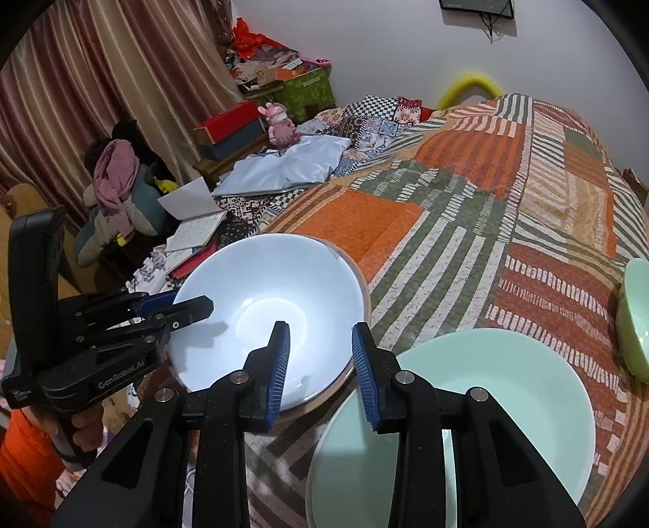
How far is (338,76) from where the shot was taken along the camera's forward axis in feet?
4.476

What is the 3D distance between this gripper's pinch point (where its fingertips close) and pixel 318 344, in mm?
20

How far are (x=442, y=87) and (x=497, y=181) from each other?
4.276ft

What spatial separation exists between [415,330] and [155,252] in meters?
0.809

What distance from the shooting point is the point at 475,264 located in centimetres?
20.2

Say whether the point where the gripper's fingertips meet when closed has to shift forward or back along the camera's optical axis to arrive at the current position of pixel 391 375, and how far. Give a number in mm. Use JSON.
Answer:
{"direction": "back", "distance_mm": 51}

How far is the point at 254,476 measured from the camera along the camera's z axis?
12.7 cm

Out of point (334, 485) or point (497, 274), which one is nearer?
point (334, 485)

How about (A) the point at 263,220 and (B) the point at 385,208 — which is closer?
(B) the point at 385,208

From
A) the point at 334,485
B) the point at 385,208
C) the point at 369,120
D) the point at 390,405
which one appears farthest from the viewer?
the point at 369,120

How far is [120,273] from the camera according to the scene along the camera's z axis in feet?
3.706

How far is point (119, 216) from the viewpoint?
0.862 metres

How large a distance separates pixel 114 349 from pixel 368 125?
1018 mm

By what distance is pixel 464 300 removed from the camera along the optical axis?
18.0 cm

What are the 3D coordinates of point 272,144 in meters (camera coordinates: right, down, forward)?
(-0.192, -0.537, 0.972)

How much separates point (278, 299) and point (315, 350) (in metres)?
0.052

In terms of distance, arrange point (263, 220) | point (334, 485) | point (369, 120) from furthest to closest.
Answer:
point (369, 120), point (263, 220), point (334, 485)

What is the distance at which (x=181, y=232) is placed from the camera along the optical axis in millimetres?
707

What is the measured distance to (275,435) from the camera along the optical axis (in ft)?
0.493

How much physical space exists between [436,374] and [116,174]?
4.454ft

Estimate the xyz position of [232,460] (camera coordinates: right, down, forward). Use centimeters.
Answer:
(-1.9, 4.3, 4.3)

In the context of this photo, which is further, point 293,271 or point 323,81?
point 323,81

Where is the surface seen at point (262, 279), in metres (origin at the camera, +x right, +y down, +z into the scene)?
(-0.041, 0.007, 0.186)

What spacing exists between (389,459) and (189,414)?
12.0 cm

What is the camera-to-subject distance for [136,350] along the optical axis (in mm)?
105

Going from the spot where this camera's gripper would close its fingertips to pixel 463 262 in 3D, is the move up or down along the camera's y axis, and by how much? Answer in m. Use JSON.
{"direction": "up", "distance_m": 0.044}

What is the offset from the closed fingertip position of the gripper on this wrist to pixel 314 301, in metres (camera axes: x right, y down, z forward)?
(-0.003, -0.016, 0.038)
